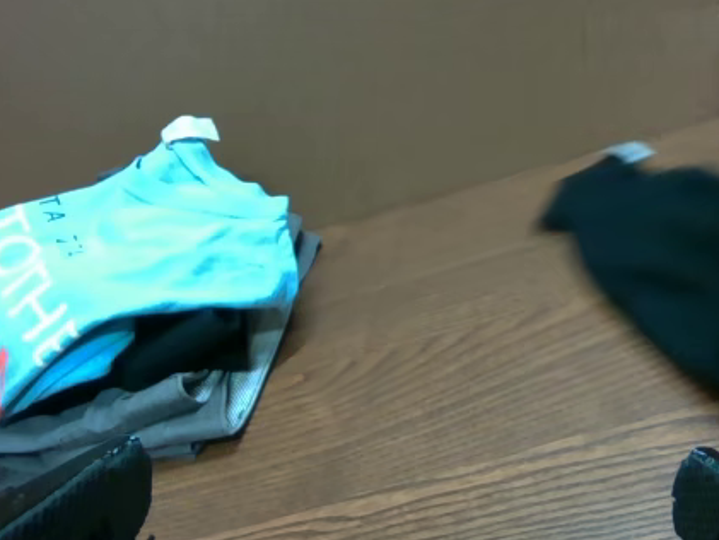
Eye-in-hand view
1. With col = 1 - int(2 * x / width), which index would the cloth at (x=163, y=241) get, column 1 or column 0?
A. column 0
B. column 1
B.
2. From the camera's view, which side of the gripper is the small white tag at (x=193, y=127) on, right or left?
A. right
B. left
B.
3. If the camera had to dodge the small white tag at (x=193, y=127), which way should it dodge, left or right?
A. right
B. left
A.
